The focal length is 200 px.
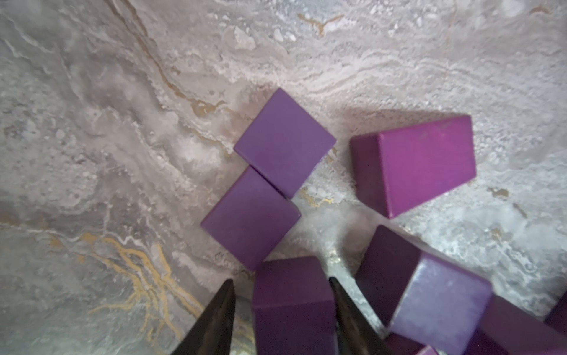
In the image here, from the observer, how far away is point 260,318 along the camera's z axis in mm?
68

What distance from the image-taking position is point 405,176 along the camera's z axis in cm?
7.3

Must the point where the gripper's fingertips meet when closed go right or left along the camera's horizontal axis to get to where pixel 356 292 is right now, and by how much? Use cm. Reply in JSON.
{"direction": "right", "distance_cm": 3.8}

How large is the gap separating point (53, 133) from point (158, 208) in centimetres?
5.5

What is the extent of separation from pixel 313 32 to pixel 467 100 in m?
0.079

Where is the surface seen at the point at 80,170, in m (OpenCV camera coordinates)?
(-0.092, -0.002, 0.090)

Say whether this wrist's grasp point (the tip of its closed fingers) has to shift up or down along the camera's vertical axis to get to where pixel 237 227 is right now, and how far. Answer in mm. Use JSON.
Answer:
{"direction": "up", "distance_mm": 31}

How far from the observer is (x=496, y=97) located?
0.095m

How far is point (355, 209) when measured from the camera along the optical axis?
0.318 feet

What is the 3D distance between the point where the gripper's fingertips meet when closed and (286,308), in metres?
0.028

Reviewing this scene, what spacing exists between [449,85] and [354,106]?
46 millimetres

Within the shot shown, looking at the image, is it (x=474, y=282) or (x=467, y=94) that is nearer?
(x=474, y=282)

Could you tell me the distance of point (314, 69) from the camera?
0.298 ft

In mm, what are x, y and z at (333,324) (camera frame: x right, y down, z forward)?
(18, 50, 70)

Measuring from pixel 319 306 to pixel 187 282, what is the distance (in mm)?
65

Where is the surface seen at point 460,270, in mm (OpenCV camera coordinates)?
(64, 32, 70)

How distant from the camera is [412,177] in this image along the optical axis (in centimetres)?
7.4

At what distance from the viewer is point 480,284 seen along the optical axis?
7.1cm

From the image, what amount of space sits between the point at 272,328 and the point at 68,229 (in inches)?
4.02

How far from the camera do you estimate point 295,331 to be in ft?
0.226

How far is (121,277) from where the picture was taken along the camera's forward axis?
95mm

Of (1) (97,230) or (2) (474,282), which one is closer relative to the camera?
(2) (474,282)

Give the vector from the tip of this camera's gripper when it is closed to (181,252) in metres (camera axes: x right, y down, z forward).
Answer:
(-0.048, -0.016, 0.000)

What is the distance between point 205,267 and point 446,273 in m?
0.099
